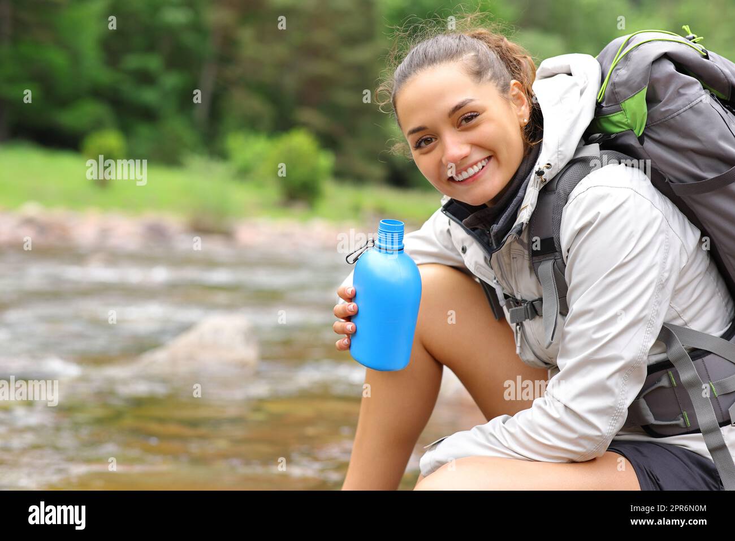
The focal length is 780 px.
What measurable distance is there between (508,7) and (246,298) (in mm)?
17719

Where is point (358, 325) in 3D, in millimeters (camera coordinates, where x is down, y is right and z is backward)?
(131, -21, -1854)

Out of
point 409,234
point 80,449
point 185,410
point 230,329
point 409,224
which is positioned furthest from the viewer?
point 409,224

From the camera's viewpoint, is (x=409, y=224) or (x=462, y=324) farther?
(x=409, y=224)

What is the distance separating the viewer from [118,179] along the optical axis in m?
14.6

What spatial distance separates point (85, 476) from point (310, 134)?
19771 mm

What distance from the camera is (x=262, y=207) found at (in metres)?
14.5

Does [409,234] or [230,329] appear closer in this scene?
[409,234]

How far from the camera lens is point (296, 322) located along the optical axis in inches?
252

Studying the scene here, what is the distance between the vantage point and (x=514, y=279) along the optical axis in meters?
1.79

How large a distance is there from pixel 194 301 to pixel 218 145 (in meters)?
15.4

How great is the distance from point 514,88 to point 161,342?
4170mm

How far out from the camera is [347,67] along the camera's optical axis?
22.0 metres

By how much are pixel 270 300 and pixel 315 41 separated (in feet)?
52.1

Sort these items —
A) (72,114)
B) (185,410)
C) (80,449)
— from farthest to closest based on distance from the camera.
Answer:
(72,114) → (185,410) → (80,449)

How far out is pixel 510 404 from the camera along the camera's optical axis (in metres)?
1.94

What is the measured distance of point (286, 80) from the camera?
74.0 feet

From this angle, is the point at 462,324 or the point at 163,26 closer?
the point at 462,324

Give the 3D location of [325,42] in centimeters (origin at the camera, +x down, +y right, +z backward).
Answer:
(-637, -116, -2180)

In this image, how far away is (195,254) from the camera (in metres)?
10.2

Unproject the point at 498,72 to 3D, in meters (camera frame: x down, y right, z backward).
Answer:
(-0.45, 0.30, -1.77)

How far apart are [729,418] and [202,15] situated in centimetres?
2209

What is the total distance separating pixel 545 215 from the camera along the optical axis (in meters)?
1.65
